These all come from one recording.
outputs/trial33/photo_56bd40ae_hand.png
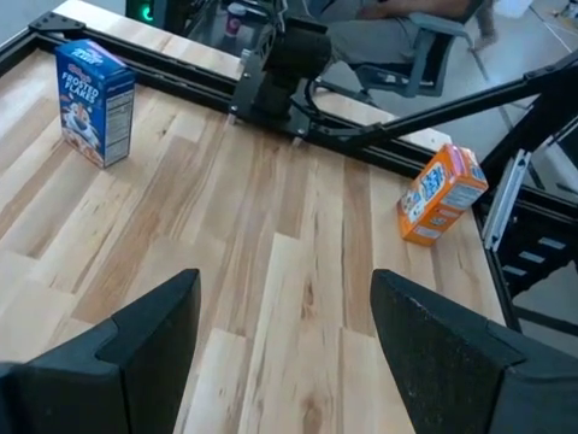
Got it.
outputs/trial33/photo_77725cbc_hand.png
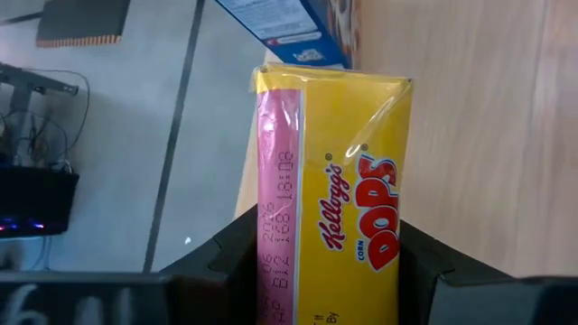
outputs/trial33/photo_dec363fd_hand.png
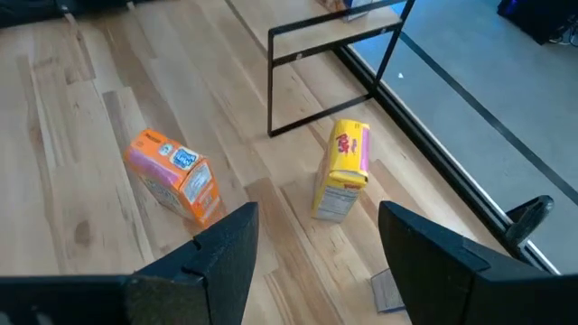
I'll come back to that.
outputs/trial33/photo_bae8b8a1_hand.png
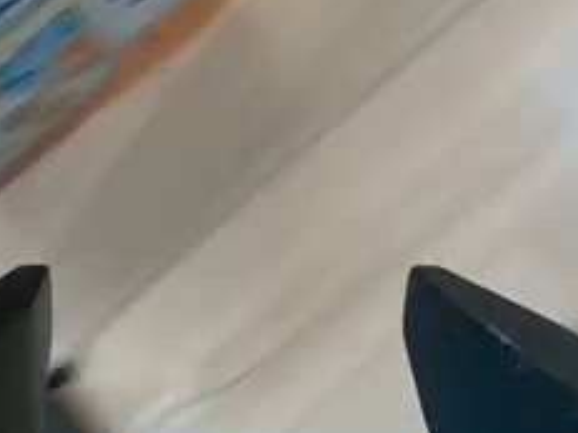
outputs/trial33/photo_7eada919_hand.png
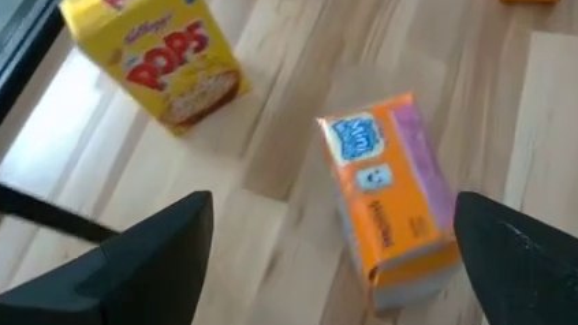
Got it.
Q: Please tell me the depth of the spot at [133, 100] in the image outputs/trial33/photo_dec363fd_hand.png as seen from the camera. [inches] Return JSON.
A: {"value_in": 18.3}
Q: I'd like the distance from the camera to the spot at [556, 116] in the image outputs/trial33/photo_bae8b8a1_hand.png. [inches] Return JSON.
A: {"value_in": 12.5}
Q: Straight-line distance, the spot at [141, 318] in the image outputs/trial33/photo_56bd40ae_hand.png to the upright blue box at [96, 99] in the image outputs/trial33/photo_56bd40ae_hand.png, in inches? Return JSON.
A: {"value_in": 15.3}
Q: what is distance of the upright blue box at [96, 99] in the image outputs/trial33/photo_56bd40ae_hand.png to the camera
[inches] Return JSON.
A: {"value_in": 15.3}
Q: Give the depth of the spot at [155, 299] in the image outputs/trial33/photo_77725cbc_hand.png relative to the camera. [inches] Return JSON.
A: {"value_in": 1.4}
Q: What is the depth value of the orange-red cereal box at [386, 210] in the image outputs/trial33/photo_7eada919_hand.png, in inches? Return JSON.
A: {"value_in": 6.4}
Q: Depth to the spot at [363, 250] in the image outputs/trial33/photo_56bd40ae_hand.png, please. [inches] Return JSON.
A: {"value_in": 20.3}
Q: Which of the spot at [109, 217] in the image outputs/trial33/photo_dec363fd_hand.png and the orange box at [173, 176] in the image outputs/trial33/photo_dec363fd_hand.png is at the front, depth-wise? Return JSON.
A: {"value": "orange box at [173, 176] in the image outputs/trial33/photo_dec363fd_hand.png"}
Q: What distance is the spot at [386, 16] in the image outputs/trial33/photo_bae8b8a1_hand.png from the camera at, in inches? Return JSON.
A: {"value_in": 6.6}
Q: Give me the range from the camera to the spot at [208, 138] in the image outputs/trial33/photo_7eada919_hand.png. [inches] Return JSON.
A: {"value_in": 13.5}
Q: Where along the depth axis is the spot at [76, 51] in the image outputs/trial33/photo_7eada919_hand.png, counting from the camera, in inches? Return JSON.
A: {"value_in": 16.2}
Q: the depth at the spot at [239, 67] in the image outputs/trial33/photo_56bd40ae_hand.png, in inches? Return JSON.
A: {"value_in": 27.9}
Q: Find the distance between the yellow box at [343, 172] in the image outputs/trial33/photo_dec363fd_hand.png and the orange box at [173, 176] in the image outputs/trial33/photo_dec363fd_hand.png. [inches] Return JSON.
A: {"value_in": 6.3}
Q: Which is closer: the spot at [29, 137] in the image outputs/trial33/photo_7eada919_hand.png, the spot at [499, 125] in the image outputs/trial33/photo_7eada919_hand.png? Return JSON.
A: {"value": "spot at [499, 125] in the image outputs/trial33/photo_7eada919_hand.png"}
